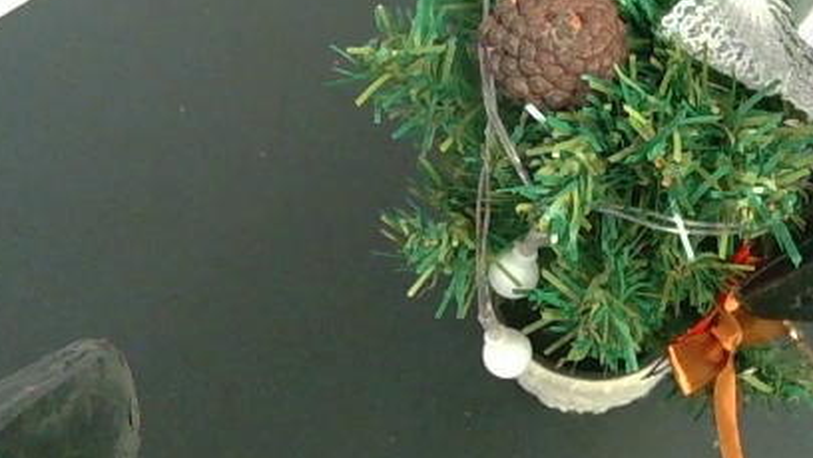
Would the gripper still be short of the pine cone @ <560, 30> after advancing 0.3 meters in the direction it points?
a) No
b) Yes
a)
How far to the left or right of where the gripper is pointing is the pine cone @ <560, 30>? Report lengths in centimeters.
right by 1.4 centimeters
